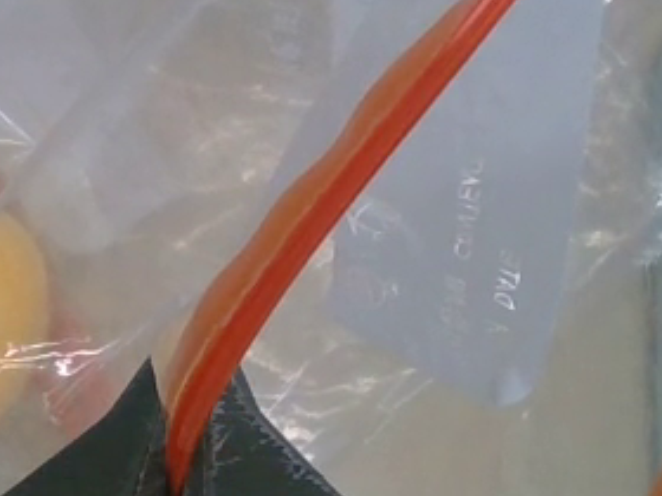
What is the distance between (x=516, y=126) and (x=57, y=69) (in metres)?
0.169

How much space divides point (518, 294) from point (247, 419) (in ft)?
0.855

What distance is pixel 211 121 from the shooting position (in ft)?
1.084

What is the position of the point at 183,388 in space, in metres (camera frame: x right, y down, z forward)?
(-0.019, 0.018, 0.116)

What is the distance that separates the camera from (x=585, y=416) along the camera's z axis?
372 millimetres

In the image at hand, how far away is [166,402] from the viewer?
112mm

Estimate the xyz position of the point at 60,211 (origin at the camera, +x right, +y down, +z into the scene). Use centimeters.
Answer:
(-9.3, -1.3, 30.8)

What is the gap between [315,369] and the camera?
1.087 ft

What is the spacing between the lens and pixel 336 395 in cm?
33.4

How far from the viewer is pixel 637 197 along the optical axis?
1.276ft

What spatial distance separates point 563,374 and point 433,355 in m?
0.059

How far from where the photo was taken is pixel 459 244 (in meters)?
0.342

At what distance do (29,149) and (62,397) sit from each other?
0.085 m

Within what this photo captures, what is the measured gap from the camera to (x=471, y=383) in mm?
348

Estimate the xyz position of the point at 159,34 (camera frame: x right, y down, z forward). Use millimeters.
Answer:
(-62, -77, 324)

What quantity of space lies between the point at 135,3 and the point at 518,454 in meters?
0.222

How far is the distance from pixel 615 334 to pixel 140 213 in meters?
0.195

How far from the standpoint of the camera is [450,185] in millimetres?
339
